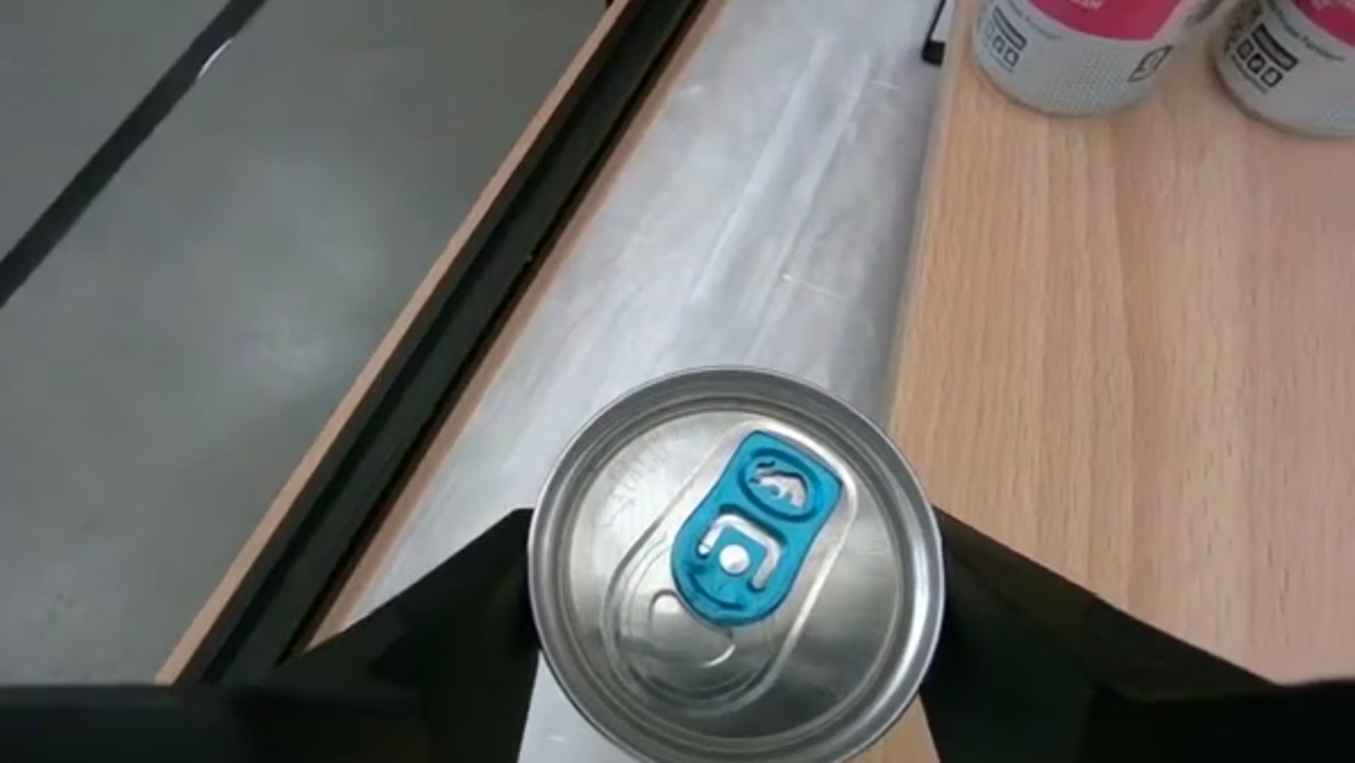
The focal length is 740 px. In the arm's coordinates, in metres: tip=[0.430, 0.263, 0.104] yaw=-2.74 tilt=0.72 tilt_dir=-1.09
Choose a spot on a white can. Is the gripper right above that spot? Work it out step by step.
White can: at (1288, 51)
Where the gripper would land: (703, 539)
Error right in the picture ≈ 0.156 m
Error up in the picture ≈ 0.136 m
Picture right, in the arm's axes = (cos(yaw), sin(yaw)) = (cos(-2.74), sin(-2.74)) = (-0.920, -0.391)
Picture up, in the arm's axes = (-sin(yaw), cos(yaw)) = (0.391, -0.920)
Move = error right × picture right + error up × picture up = 0.156 × (-0.920, -0.391) + 0.136 × (0.391, -0.920) = (-0.090, -0.186) m
New position = tip + move = (0.430, 0.263) + (-0.090, -0.186) = (0.340, 0.077) m
Distance to move = √((-0.090)² + (-0.186)²) = 0.207 m
Lined up (within 0.02 m)? 0.207 ≥ 0.02, so no
